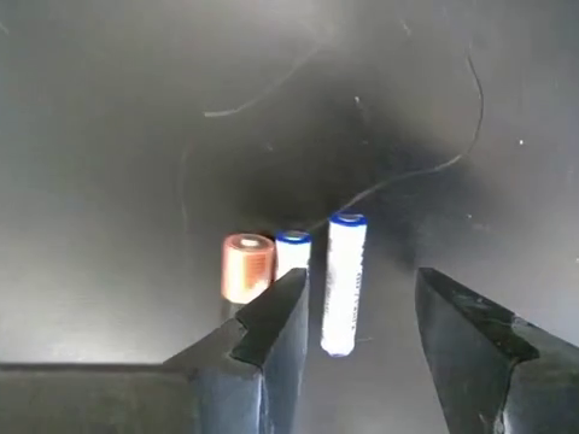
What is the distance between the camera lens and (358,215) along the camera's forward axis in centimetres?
11.1

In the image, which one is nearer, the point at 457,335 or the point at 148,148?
the point at 457,335

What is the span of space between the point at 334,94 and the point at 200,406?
0.084m

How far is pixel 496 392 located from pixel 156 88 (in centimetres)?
10.5

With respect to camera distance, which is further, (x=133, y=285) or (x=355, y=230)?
(x=133, y=285)

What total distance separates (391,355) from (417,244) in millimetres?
40

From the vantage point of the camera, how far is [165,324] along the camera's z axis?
0.133 m

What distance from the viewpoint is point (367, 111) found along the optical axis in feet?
0.338

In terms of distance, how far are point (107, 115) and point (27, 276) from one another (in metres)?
0.063

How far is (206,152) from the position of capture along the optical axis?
11.2 centimetres

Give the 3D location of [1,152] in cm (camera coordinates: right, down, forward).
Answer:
(-8.3, -1.9, 12.0)

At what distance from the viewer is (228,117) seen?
0.108m

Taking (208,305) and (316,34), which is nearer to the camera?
(316,34)

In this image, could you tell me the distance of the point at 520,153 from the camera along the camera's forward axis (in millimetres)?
101

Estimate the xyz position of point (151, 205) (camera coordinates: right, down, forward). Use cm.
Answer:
(-4.0, -0.3, 11.9)

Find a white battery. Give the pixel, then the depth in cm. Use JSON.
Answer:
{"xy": [341, 286], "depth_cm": 11.1}

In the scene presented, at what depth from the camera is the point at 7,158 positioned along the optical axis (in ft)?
0.395

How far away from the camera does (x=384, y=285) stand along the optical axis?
118 millimetres
